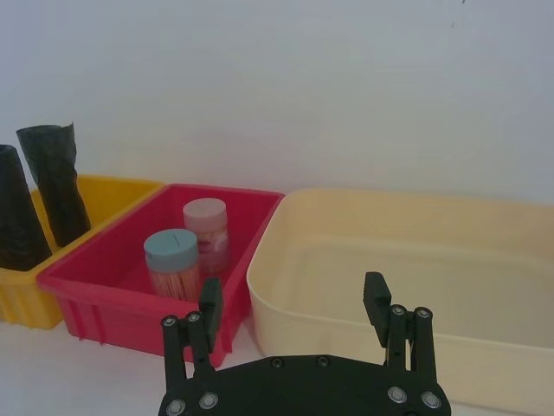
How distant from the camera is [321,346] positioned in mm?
250

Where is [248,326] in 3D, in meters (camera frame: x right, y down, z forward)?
(-0.029, 0.119, 0.343)

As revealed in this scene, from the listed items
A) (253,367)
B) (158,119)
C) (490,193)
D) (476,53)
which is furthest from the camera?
(158,119)

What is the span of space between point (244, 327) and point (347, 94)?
0.33 m

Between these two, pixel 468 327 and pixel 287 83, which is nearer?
pixel 468 327

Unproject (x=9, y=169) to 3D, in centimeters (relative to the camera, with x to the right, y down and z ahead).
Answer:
(-26.0, -3.7, 32.9)

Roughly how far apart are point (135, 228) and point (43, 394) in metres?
0.19

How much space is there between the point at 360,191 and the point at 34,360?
0.40 metres

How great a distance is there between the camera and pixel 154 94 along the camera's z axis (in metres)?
0.54

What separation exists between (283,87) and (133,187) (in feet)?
0.88

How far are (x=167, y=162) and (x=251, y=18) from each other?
0.26 meters

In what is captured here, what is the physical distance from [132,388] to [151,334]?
0.04 m

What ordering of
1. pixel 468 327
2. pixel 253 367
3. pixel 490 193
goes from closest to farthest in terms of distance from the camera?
pixel 253 367
pixel 468 327
pixel 490 193

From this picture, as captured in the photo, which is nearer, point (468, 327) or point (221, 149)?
point (468, 327)

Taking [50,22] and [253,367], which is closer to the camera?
[253,367]

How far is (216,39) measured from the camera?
1.576ft

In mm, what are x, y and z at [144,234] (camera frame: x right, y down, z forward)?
(-172, 35, 442)

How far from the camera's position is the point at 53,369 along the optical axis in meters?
0.30

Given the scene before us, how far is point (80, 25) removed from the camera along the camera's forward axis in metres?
0.51

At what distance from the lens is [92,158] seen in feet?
2.00

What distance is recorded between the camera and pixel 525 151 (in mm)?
456

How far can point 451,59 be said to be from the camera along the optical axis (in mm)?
431

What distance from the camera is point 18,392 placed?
0.28m
